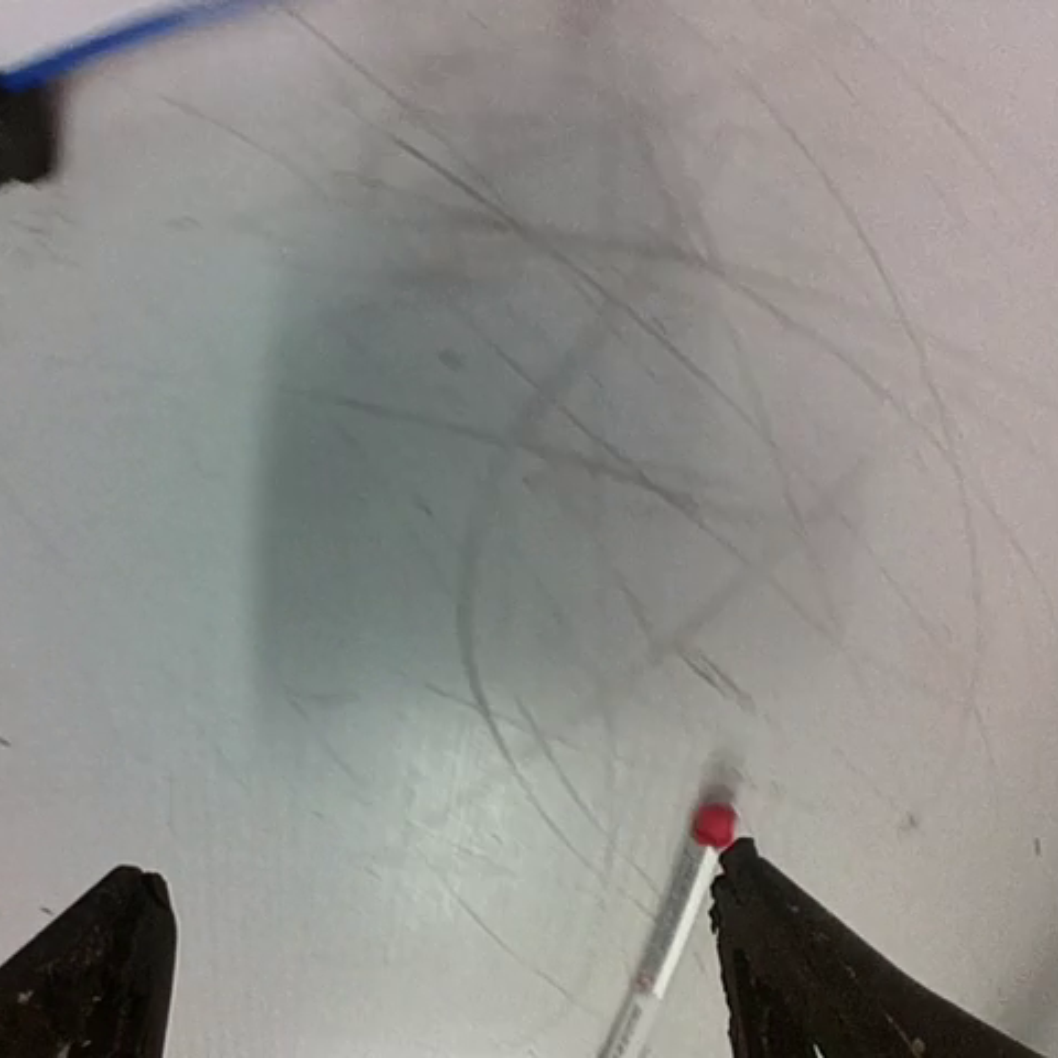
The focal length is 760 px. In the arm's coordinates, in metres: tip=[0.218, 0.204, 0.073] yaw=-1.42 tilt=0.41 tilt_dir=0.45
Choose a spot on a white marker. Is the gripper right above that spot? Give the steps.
White marker: at (713, 825)
Spot straight below the gripper: (489, 726)
Error right in the picture ≈ 0.056 m
Error up in the picture ≈ -0.027 m
Picture right, in the arm's axes = (cos(yaw), sin(yaw)) = (cos(-1.42), sin(-1.42)) = (0.150, -0.989)
Picture up, in the arm's axes = (-sin(yaw), cos(yaw)) = (0.989, 0.150)
Move = error right × picture right + error up × picture up = 0.056 × (0.150, -0.989) + (-0.027) × (0.989, 0.150) = (-0.018, -0.059) m
Goal = tip + move = (0.218, 0.204) + (-0.018, -0.059) = (0.200, 0.145) m
Length of the move = √((-0.018)² + (-0.059)²) = 0.062 m
Lined up (within 0.02 m)? 0.062 ≥ 0.02, so no
